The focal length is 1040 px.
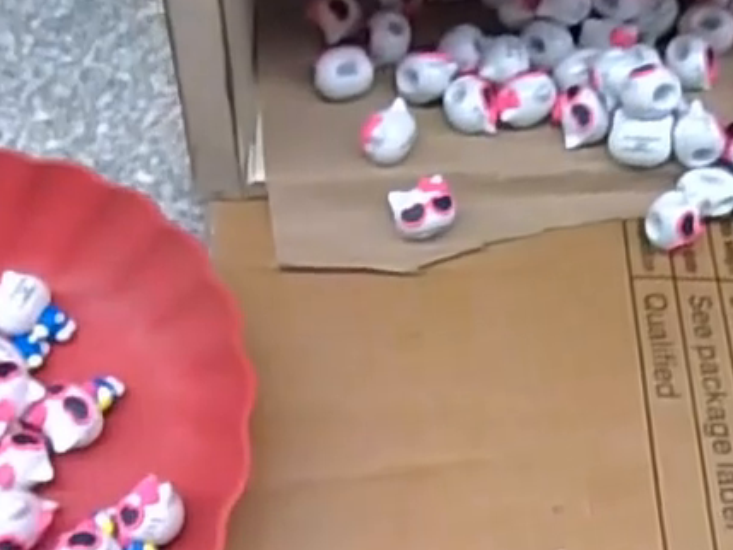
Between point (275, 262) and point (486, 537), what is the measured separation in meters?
0.146

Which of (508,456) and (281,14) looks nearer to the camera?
(508,456)

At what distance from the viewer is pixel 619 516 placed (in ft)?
1.230

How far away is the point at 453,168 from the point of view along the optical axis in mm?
449

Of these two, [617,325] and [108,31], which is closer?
[617,325]

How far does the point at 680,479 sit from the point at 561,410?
0.051m

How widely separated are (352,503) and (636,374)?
123 mm

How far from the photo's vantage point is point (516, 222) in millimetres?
447

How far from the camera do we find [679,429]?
15.56 inches

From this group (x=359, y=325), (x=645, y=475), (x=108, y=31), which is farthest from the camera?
(x=108, y=31)

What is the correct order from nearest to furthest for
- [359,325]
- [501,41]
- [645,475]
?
[645,475], [359,325], [501,41]

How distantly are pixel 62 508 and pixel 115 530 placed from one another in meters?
0.027

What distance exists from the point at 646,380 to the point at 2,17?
0.362 meters

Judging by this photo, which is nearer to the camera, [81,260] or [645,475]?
[645,475]

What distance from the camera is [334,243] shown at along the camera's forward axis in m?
0.446

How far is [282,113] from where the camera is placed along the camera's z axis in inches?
18.66

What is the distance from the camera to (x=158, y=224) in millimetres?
408

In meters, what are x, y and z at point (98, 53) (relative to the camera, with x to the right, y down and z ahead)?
(-0.131, -0.108, 0.521)

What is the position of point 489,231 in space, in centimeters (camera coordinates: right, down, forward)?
(5.3, -1.9, 44.5)

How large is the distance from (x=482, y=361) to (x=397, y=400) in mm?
38

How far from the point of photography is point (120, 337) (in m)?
0.427

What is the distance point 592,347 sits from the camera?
414 mm

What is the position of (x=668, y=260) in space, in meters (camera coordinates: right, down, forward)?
(0.129, -0.006, 0.440)
